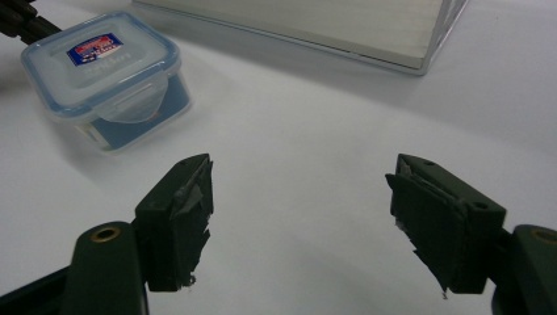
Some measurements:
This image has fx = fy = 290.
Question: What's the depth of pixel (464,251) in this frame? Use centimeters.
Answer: Pixel (464,251) lies at roughly 6.9cm from the camera.

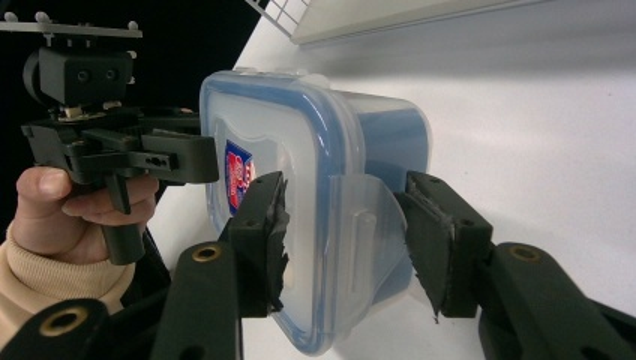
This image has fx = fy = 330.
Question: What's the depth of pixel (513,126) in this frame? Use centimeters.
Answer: Pixel (513,126) lies at roughly 15.5cm from the camera.

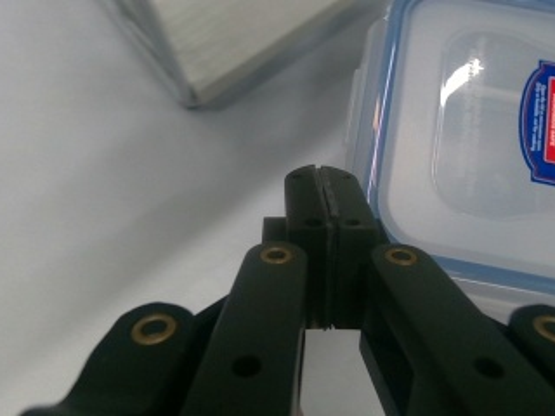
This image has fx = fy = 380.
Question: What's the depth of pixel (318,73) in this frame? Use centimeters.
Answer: Pixel (318,73) lies at roughly 15.7cm from the camera.

